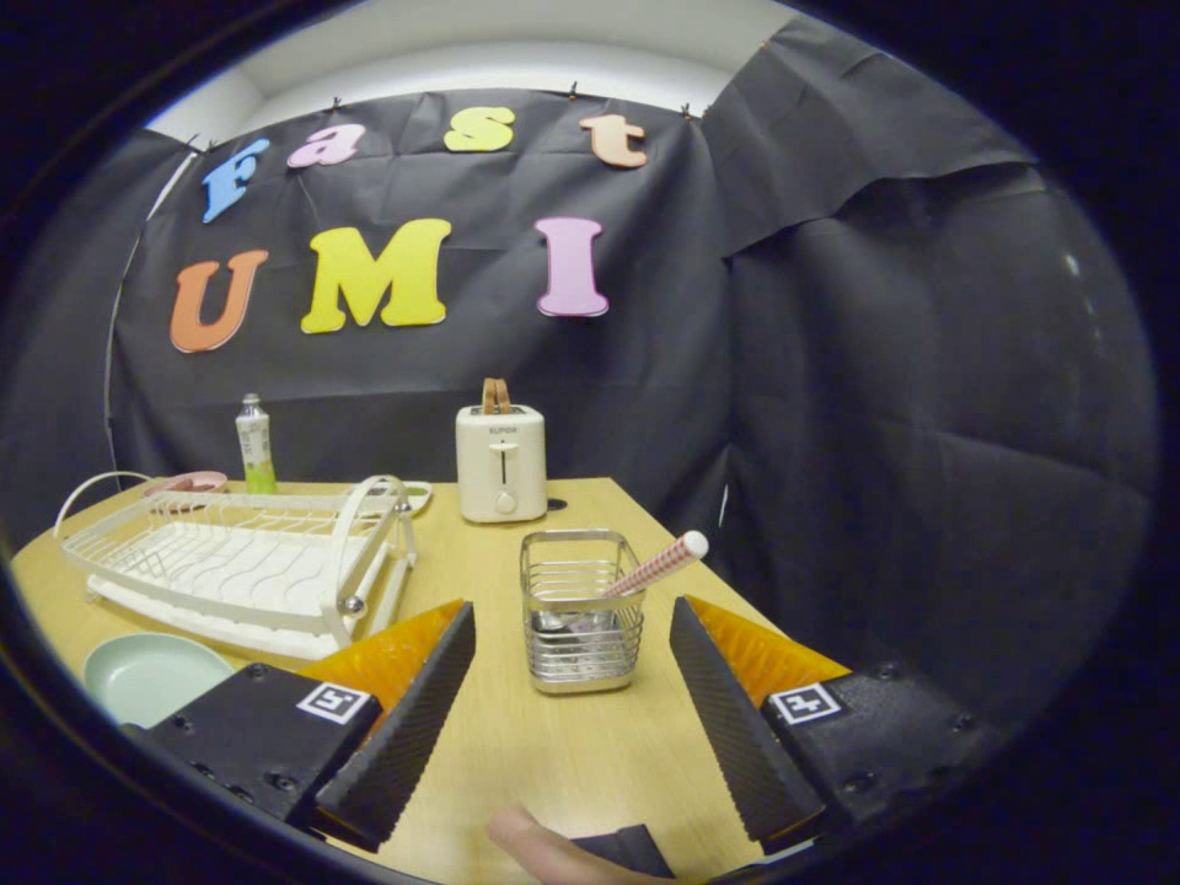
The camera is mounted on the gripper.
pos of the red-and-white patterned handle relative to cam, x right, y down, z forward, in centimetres [3.9, 6.5, 18.8]
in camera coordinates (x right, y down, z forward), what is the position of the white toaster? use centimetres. [-10.3, 1.6, 52.4]
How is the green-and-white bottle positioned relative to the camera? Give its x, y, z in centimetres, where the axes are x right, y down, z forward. [-55.8, -1.3, 50.5]
